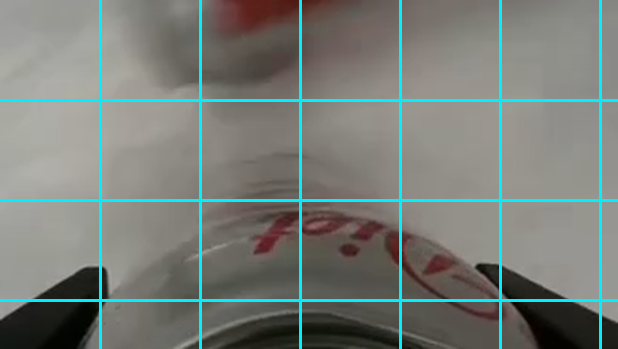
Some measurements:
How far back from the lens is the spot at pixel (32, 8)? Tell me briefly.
It's 16.6cm away.
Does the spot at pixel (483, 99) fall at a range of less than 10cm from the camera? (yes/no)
No.
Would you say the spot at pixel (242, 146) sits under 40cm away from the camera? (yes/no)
Yes.
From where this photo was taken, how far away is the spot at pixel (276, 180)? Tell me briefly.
I'd say 17.9cm.
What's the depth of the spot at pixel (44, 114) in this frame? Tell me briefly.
Close to 17.0cm.
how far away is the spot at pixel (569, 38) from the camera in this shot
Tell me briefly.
18.1cm.
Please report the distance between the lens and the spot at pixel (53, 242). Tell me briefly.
I'd say 17.5cm.
